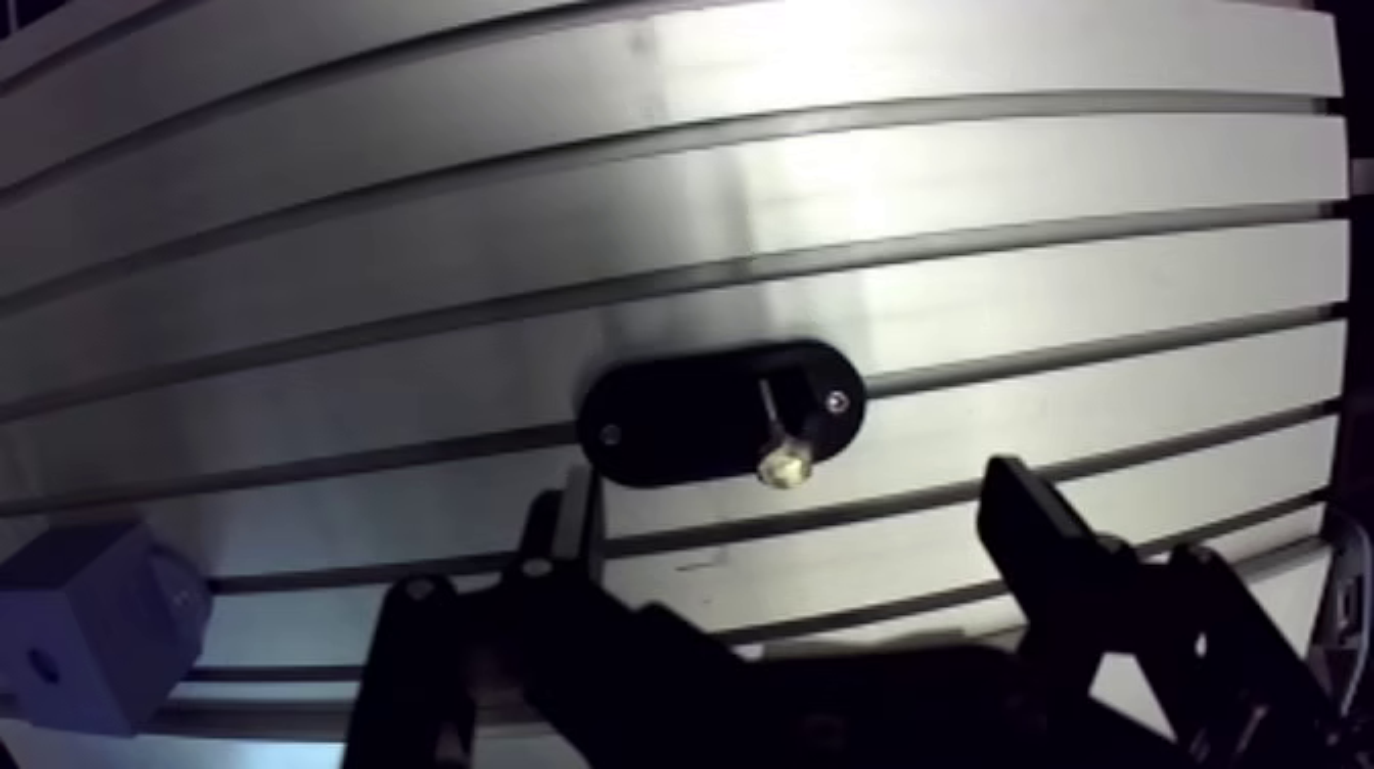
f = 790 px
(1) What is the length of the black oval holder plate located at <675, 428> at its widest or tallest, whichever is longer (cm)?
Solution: 10.4
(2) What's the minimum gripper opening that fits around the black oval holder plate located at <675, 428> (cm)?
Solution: 4.3
